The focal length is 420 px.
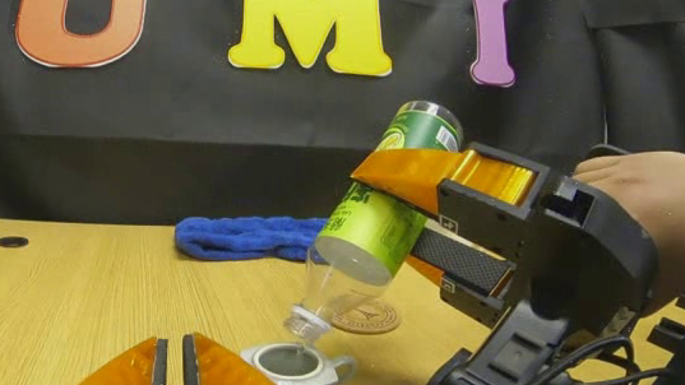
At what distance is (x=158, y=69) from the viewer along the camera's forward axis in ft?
2.20

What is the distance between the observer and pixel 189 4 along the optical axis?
0.69 metres

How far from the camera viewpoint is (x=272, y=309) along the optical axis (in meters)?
0.45

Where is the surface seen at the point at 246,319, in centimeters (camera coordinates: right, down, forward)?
(-9.3, 15.5, 41.1)

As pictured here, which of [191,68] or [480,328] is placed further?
[191,68]

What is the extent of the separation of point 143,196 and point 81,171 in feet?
0.43

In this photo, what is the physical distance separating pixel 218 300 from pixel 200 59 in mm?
516

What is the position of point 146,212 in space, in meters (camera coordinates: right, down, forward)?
(-0.361, 0.045, 0.691)

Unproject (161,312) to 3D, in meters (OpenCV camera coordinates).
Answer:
(-0.182, 0.150, 0.385)

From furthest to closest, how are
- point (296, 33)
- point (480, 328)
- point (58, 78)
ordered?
point (296, 33) > point (58, 78) > point (480, 328)

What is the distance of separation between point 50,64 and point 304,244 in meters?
0.60

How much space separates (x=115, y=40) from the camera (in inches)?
24.92

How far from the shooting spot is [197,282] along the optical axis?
0.49 meters

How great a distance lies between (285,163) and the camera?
770mm

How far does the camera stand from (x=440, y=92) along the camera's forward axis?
871 mm

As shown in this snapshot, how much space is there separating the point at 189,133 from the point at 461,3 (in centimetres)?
73.8

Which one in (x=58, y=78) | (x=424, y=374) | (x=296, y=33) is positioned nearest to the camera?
(x=424, y=374)

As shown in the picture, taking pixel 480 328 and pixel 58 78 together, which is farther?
pixel 58 78

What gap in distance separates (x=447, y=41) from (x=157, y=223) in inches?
30.39

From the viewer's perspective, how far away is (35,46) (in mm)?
562

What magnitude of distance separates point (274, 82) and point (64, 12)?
45.5cm

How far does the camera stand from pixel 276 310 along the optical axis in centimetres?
44.5

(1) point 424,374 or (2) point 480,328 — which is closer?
(1) point 424,374
